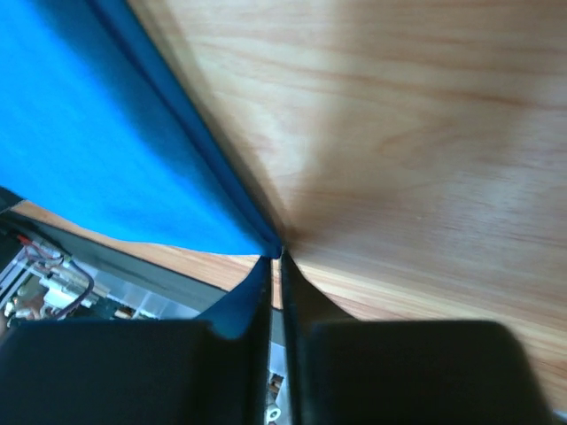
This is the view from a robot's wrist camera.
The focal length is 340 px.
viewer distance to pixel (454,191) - 7.5cm
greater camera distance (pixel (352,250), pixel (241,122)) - Pixel (352,250)
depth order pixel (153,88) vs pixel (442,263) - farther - Pixel (442,263)
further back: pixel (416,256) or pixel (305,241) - Pixel (305,241)
